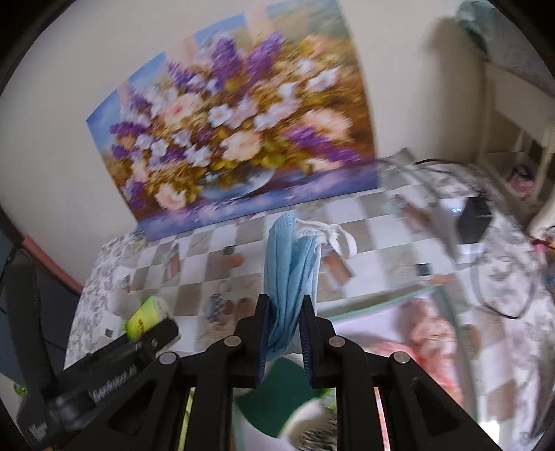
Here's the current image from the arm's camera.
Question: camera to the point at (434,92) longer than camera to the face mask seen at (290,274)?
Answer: yes

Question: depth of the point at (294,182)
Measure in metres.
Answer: 0.398

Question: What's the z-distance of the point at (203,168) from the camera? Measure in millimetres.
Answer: 386

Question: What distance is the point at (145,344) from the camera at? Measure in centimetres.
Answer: 12.0

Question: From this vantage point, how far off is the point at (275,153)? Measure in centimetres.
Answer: 36.3

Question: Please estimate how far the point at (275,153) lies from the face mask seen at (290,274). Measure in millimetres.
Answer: 309

